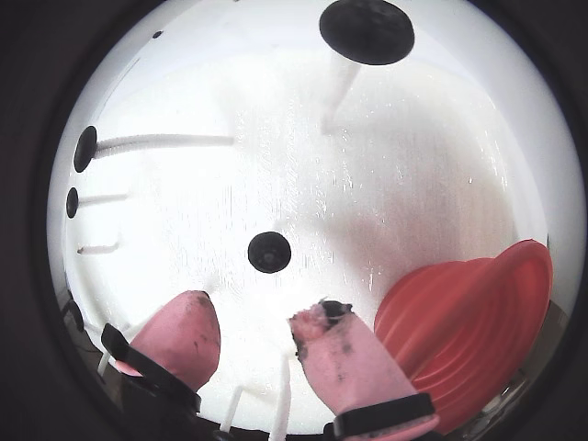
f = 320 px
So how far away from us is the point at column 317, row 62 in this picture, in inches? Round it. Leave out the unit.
6
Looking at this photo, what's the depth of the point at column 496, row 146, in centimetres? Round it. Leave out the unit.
15
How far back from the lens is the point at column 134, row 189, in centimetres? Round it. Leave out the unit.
15
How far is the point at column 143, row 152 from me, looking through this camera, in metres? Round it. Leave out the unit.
0.15
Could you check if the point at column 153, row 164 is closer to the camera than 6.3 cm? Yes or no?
No.
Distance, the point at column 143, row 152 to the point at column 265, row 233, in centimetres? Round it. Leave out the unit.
7
